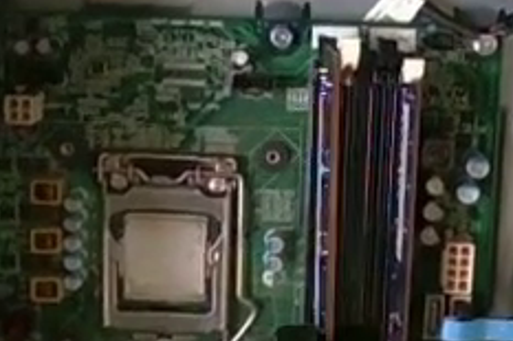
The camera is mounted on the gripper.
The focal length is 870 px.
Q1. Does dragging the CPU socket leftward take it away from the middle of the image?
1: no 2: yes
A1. 2: yes

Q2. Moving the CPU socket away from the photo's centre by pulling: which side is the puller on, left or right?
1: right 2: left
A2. 2: left

